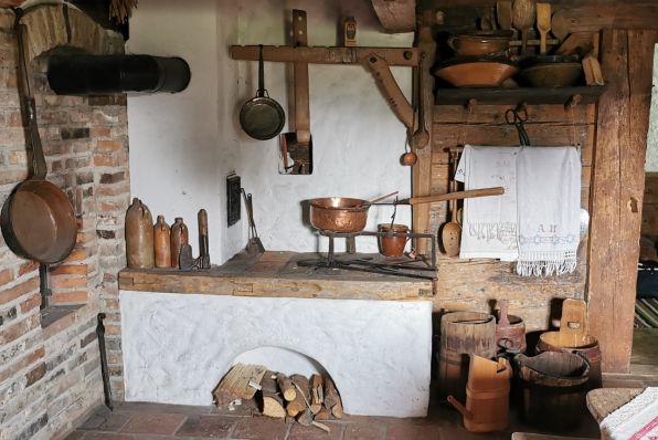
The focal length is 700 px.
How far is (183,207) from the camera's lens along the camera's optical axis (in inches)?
149

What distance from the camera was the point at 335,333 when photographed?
358cm

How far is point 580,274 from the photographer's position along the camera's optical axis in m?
4.05

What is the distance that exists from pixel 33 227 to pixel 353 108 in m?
1.83

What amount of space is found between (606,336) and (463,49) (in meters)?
1.87

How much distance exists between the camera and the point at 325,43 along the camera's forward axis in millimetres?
3932

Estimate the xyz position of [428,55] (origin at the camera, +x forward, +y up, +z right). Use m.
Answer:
(3.87, 0.90, 0.55)

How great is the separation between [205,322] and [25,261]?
38.8 inches

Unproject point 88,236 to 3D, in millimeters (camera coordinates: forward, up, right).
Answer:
(3602, -82, -1231)

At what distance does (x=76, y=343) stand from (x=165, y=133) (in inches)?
45.8

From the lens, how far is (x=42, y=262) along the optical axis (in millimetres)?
3072

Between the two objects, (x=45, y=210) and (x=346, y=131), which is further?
(x=346, y=131)

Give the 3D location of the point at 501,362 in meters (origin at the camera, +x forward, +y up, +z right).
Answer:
(3.54, -0.71, 0.87)

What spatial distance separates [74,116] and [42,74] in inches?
11.1

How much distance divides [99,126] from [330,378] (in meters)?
1.80

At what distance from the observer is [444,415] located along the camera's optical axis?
144 inches

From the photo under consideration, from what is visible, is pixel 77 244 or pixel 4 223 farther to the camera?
pixel 77 244

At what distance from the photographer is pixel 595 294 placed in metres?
4.04

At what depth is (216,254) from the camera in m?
3.80

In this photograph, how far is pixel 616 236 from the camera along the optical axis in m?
3.97

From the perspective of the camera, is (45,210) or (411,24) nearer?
(45,210)
